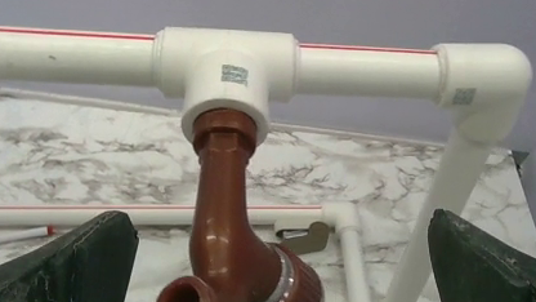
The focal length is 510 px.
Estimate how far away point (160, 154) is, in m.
0.713
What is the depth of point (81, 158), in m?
0.691
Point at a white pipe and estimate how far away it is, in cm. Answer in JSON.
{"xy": [459, 167], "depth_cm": 29.4}
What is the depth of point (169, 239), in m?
0.614
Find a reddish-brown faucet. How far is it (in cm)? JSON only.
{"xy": [250, 283], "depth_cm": 17.4}
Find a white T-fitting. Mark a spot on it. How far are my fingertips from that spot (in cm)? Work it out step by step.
Where the fingertips would meet: at (279, 223), depth: about 14.9 cm
White T-fitting: at (215, 69), depth: about 21.4 cm
Ahead = object depth - fingertip depth = 21.4 - 14.9 = 6.5 cm
Right of the fingertips: about -2.9 cm
Down from the fingertips: about -5.7 cm
Total distance = sqrt(ahead^2 + right^2 + down^2) = sqrt(6.5^2 + (-2.9)^2 + (-5.7)^2) = 9.1 cm
